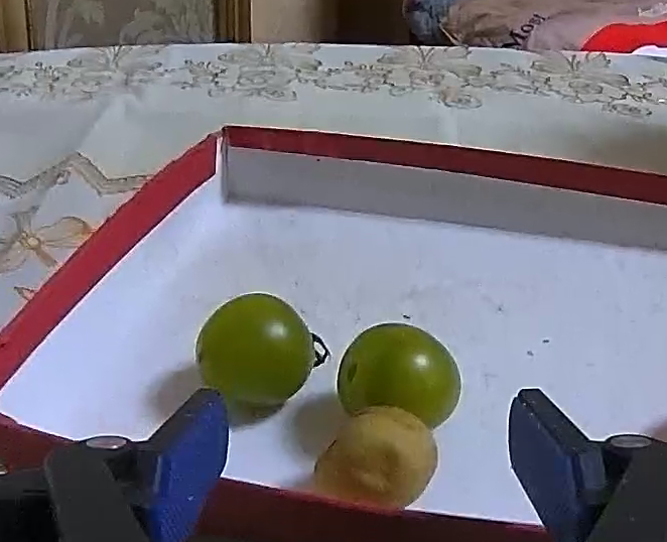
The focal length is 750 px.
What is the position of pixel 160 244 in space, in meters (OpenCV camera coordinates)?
(-0.067, -0.010, 0.287)

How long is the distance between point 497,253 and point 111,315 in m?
0.156

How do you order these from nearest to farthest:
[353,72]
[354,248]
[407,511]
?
[407,511]
[354,248]
[353,72]

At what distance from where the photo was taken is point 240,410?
228mm

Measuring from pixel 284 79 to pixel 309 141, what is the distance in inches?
7.66

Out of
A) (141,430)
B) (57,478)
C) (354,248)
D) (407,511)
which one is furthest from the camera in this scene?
(354,248)

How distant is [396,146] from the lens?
1.063ft

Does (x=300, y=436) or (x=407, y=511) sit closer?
(x=407, y=511)

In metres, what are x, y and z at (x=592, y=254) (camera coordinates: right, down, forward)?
(0.110, -0.006, 0.308)

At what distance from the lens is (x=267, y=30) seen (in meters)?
1.120

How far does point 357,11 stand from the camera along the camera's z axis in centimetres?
119.2

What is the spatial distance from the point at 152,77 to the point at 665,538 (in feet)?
1.624

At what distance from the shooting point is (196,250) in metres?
0.305

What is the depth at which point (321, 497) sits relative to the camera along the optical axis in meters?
0.159

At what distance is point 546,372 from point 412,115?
0.240 meters

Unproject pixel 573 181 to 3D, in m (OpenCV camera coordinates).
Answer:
(0.103, -0.038, 0.310)

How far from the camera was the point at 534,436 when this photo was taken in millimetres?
122

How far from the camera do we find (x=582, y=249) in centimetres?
31.0

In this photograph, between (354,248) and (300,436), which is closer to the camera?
(300,436)

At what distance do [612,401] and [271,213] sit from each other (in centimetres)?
17.0

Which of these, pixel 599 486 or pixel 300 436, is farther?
pixel 300 436

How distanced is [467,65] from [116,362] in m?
0.394

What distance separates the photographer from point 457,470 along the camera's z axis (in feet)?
0.681
